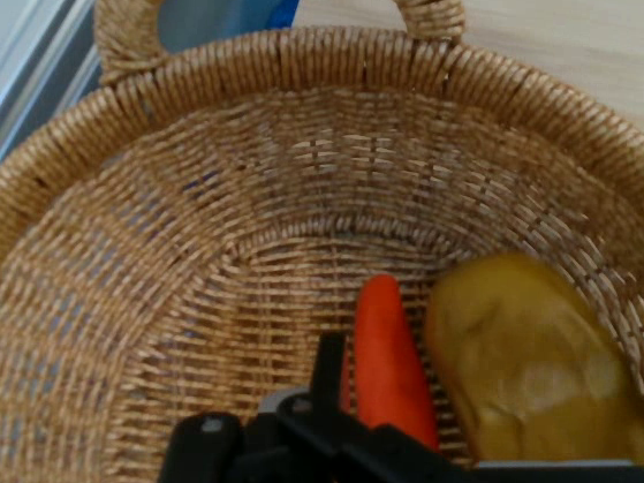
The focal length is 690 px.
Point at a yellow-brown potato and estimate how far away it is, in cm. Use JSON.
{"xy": [535, 357], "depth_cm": 19.9}
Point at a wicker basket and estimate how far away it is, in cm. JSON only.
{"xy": [172, 256], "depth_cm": 26.4}
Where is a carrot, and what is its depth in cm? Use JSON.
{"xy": [386, 365], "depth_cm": 22.5}
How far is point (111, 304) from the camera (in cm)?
25.9
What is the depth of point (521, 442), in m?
0.19
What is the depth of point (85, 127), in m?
0.22
